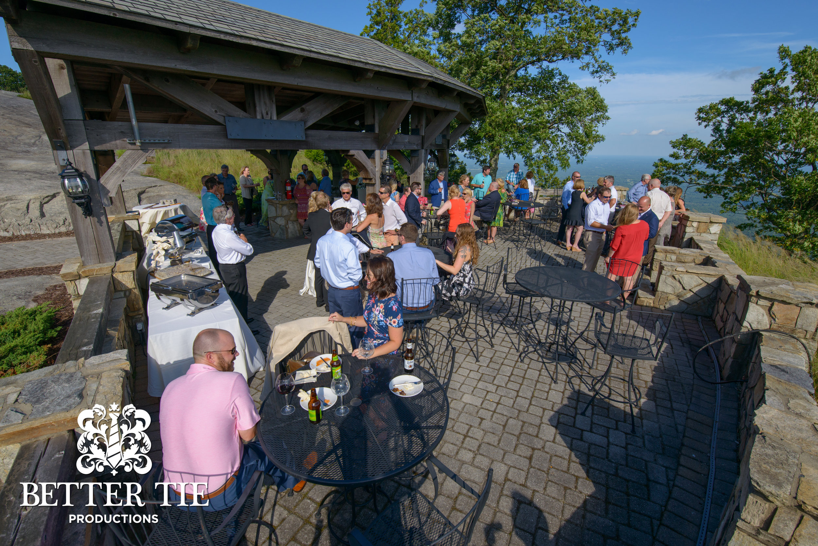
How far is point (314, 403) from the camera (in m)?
2.50
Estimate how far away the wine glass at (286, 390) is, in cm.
269.1
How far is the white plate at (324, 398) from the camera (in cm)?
274.0
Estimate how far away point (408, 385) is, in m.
2.85
